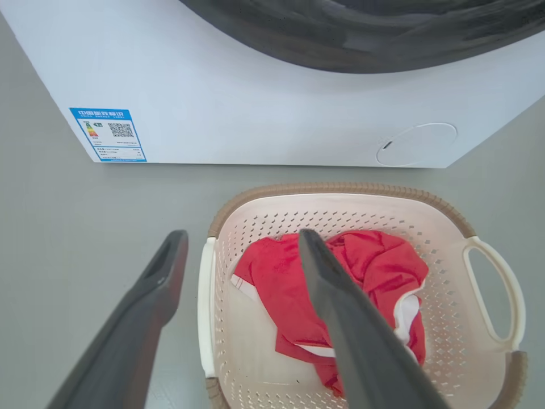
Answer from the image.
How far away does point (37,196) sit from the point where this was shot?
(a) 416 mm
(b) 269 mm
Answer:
a
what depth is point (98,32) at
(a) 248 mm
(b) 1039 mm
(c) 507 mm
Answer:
a
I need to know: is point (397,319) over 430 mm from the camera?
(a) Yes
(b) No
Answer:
b
